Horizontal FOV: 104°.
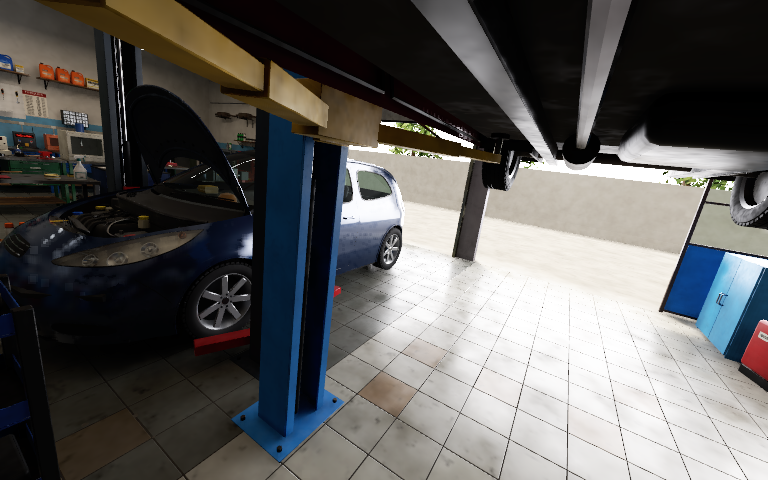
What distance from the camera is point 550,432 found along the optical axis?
6.094 ft

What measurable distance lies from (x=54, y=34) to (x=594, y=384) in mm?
10822

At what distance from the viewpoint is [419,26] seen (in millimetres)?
660

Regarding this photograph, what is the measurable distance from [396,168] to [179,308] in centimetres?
1323.4

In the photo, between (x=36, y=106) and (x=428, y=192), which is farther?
(x=428, y=192)

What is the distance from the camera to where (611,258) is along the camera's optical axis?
24.273 ft

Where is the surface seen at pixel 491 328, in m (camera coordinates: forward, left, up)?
(3.067, -1.100, -0.905)

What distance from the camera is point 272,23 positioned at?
707 mm

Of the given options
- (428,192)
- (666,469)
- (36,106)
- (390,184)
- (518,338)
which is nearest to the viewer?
(666,469)

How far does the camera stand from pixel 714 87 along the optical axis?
30.38 inches

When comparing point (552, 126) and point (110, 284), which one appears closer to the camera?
point (552, 126)

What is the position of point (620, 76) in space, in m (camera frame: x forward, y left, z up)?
(0.783, -0.618, 0.427)

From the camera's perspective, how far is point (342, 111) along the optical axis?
115.3 cm

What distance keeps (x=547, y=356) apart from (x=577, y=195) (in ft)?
33.351

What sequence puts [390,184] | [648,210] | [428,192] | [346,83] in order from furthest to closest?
[428,192] → [648,210] → [390,184] → [346,83]

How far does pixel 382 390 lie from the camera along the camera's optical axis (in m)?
2.016

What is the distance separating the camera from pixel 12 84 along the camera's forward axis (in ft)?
19.494

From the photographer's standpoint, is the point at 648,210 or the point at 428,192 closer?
the point at 648,210

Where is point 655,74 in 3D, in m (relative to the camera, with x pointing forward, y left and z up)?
(0.742, -0.672, 0.409)

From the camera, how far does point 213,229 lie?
6.952ft

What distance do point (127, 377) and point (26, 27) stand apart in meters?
8.500

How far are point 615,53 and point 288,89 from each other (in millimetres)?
664

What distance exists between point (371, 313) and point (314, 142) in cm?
203.8
